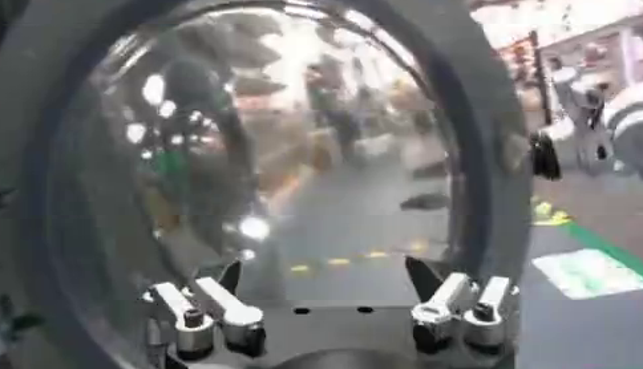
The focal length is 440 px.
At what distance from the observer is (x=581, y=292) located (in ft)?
3.932

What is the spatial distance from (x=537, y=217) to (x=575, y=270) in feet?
2.014

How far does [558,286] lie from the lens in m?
1.262

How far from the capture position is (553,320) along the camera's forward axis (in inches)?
43.63

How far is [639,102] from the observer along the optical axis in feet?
1.605

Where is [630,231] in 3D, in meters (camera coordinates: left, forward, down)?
(-1.037, 1.503, 0.157)

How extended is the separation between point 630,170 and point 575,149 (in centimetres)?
6.0

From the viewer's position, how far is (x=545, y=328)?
3.539ft

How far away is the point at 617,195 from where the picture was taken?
191.4 cm

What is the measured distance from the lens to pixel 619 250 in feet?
4.557

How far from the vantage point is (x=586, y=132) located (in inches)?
20.12

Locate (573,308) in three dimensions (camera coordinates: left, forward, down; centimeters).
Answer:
(-63.4, 113.2, 31.2)

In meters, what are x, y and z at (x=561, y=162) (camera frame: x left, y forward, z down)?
(-0.288, 0.533, -0.027)

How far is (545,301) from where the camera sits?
1.202m
